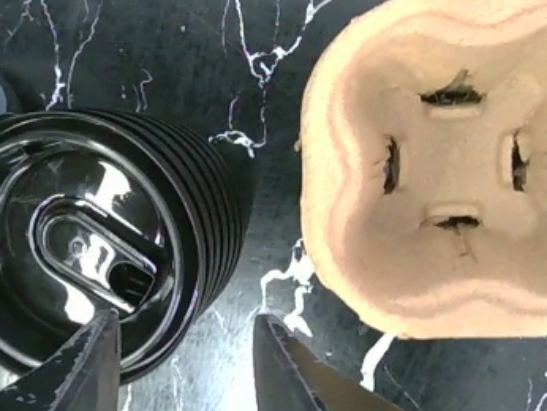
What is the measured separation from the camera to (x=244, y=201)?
0.880 feet

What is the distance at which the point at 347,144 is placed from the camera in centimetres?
19.8

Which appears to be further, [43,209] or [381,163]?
[381,163]

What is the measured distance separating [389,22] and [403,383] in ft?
0.515

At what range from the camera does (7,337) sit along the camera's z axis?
19.3 cm

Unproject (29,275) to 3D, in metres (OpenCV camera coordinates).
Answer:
(-0.084, 0.024, 0.203)

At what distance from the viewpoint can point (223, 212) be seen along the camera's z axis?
216 mm

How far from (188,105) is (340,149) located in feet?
0.302

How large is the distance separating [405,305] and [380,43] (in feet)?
0.267

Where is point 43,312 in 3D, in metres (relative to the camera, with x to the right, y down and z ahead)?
(-0.079, 0.037, 0.204)

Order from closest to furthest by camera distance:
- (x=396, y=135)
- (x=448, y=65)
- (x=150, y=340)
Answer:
(x=150, y=340) → (x=448, y=65) → (x=396, y=135)

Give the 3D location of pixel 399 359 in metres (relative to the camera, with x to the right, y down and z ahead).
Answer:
(0.054, 0.067, 0.274)

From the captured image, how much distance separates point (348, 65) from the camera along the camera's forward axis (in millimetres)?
195

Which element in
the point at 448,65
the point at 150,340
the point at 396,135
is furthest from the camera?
the point at 396,135

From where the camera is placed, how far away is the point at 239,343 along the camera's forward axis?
277 millimetres

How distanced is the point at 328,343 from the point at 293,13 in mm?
140

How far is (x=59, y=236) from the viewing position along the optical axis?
200 millimetres

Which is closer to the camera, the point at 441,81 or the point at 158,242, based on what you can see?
the point at 158,242

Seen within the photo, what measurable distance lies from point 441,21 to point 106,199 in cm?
11.5

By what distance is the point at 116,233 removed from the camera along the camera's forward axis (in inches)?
7.72

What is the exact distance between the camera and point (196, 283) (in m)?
0.182

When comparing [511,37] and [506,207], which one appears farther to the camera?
[506,207]

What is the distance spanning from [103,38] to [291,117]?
8.8 centimetres
